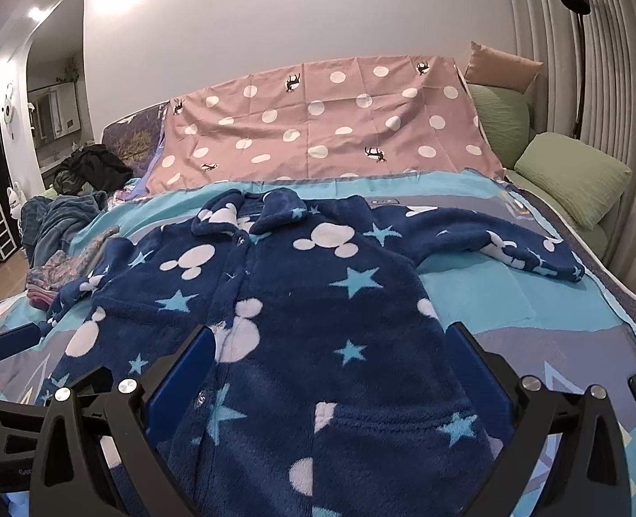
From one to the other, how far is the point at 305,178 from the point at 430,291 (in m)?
0.64

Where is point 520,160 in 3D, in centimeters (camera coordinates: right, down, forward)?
(89.4, -42.7, 93.3)

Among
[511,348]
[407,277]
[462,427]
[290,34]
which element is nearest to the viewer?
[462,427]

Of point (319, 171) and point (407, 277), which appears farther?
point (319, 171)

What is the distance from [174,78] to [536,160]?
1.82 metres

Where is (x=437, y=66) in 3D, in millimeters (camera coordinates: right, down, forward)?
(545, -885, 973)

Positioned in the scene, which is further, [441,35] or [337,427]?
[441,35]

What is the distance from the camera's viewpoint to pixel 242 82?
1.10 metres

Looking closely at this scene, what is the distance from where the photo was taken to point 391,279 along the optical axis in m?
0.29

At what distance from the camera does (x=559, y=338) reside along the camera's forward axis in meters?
0.22

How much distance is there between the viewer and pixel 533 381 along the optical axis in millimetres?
59

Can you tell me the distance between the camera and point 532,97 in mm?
930

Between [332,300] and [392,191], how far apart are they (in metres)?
0.55

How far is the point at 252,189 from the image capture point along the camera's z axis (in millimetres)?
802

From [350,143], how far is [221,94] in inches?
28.06

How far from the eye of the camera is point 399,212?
43.2cm

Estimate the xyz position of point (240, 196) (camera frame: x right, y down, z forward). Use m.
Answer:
(-0.157, -0.123, 0.536)

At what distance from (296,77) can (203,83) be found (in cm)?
51.3

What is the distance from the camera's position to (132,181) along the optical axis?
105.9 centimetres

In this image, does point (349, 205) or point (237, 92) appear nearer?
point (349, 205)

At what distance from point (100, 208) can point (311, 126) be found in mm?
970

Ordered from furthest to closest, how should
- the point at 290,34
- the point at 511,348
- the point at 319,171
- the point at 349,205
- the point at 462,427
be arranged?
the point at 290,34 > the point at 319,171 > the point at 349,205 > the point at 511,348 > the point at 462,427

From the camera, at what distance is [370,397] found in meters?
0.18
